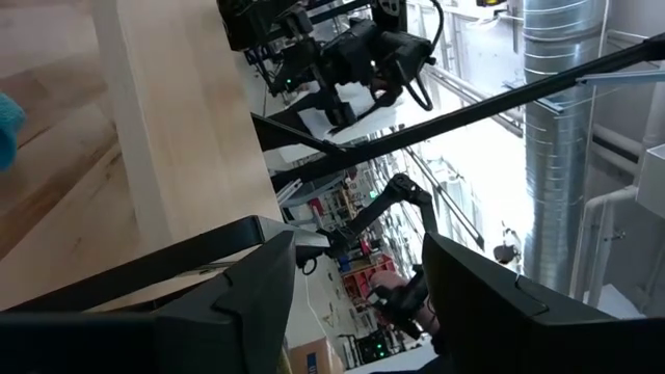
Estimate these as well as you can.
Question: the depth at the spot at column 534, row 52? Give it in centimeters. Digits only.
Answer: 224

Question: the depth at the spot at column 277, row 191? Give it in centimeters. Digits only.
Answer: 81

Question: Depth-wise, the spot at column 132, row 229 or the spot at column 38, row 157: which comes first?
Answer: spot at column 38, row 157

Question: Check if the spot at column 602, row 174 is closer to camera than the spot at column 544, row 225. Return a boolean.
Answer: True

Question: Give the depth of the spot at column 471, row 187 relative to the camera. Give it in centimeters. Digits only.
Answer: 407

